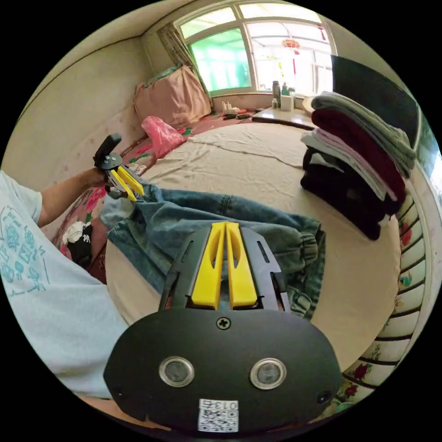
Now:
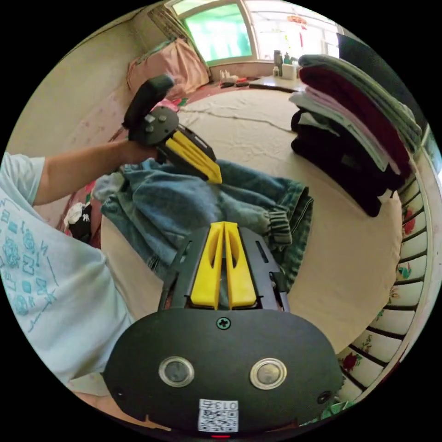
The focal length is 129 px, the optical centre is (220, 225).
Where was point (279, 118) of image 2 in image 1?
[285, 153]
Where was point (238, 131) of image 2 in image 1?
[250, 167]
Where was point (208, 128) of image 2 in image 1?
[220, 162]
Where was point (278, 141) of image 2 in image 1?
[288, 177]
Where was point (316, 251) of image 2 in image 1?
[330, 279]
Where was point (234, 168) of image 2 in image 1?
[254, 206]
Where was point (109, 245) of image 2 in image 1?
[117, 275]
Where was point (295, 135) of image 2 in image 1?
[303, 172]
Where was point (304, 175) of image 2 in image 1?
[315, 211]
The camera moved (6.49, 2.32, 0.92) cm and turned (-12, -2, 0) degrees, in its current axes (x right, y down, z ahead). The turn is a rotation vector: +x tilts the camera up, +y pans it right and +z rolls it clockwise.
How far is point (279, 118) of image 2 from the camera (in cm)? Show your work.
Match in image 1: (285, 153)
Lens distortion: too large to triangulate
Estimated depth ≈ 38.0 cm
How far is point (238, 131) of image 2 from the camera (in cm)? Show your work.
Match in image 1: (250, 167)
Lens distortion: too large to triangulate
Estimated depth ≈ 39.0 cm
